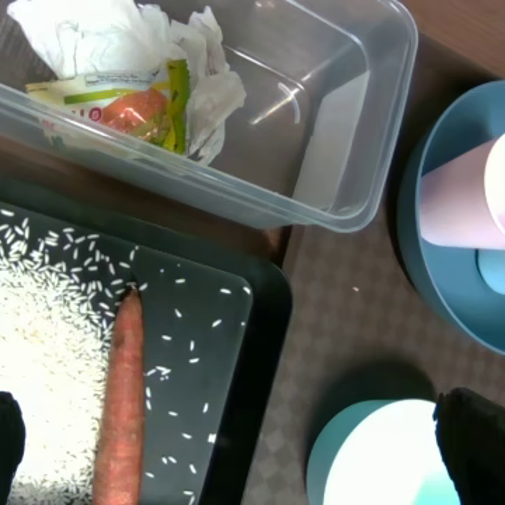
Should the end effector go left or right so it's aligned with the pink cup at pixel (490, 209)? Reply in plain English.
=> The pink cup at pixel (490, 209) is positioned to the gripper's right.
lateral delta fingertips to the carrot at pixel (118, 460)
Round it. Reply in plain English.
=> The side offset from the fingertips to the carrot at pixel (118, 460) works out to 6 cm left.
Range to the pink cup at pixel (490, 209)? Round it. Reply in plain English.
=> The camera's distance to the pink cup at pixel (490, 209) comes out to 26 cm.
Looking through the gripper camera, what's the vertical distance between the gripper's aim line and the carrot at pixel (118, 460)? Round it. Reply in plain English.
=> Relative to where the jaws point in the wrist view, the carrot at pixel (118, 460) is 14 cm down.
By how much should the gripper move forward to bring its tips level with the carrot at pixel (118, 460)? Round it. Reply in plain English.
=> Looking down the gripper's axis, the fingertips are behind the carrot at pixel (118, 460) by 10 cm.
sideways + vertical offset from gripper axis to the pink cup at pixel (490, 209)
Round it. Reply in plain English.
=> Aligning the claw with the pink cup at pixel (490, 209) in gripper coordinates takes 15 cm right and 2 cm down.
